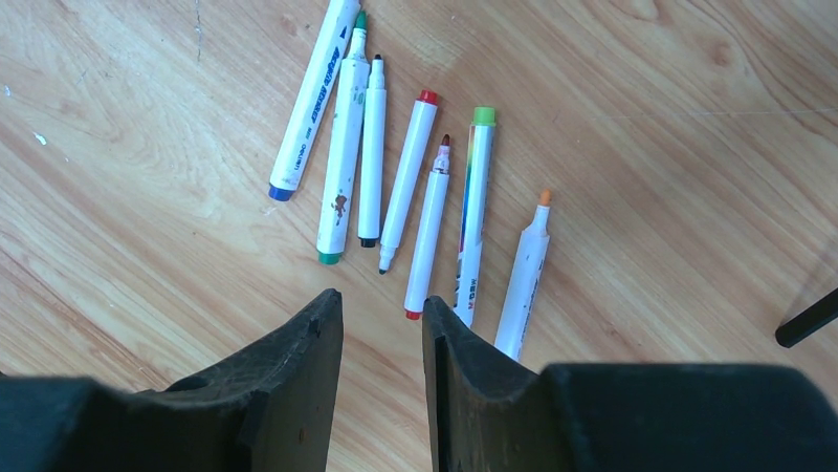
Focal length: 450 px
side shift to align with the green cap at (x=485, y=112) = 1.7 inches to the right
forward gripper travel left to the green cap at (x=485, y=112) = 3.3 inches
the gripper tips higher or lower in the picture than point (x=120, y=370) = higher
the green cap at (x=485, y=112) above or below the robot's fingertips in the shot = above
